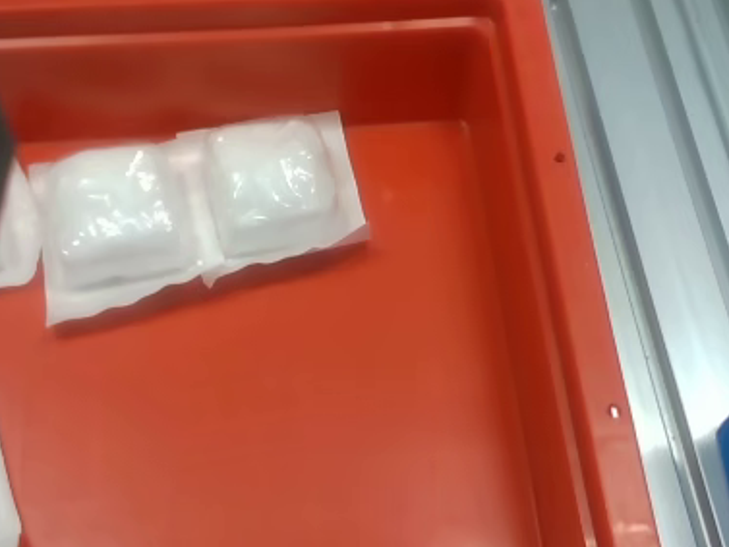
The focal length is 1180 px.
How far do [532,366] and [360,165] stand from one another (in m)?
0.133

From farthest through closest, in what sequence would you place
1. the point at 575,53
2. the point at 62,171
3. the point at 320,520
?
the point at 575,53 → the point at 62,171 → the point at 320,520

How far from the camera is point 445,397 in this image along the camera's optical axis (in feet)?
1.528

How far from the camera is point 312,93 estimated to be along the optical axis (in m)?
0.509

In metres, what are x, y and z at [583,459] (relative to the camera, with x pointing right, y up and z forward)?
(0.072, -0.061, 0.385)

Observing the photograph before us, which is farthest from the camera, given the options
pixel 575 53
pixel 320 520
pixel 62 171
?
pixel 575 53

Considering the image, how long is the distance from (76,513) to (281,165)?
0.516 feet

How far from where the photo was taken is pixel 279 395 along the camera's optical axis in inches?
18.30

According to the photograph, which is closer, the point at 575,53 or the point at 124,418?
the point at 124,418

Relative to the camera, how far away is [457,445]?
456 millimetres

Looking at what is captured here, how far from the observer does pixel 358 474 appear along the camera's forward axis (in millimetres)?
449

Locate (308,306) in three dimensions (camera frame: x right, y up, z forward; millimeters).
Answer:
(-23, -14, 485)

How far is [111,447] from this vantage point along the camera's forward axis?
1.484 feet

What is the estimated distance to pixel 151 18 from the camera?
1.539ft

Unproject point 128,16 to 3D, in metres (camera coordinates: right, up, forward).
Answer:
(-0.090, 0.099, 0.467)

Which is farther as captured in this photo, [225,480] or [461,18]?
[461,18]

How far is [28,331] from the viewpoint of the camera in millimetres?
476

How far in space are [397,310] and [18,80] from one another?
0.583 feet

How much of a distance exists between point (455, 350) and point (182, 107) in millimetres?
156

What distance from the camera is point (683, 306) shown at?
494 millimetres

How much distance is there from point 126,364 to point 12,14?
13.9cm

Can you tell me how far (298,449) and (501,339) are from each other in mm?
95

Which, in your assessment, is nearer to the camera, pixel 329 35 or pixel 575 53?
pixel 329 35
